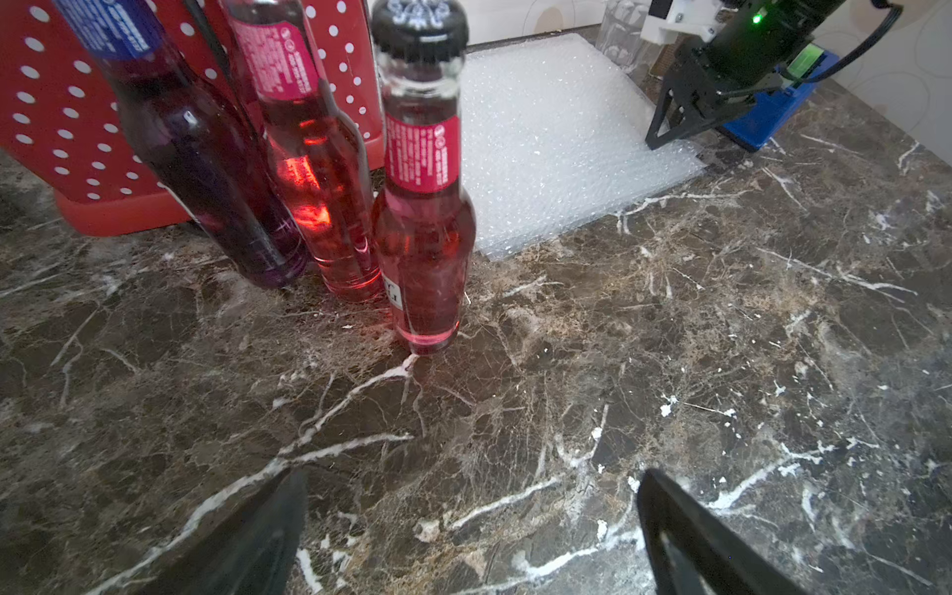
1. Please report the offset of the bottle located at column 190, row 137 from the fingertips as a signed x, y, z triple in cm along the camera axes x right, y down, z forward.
(-14.4, -12.7, 7.4)
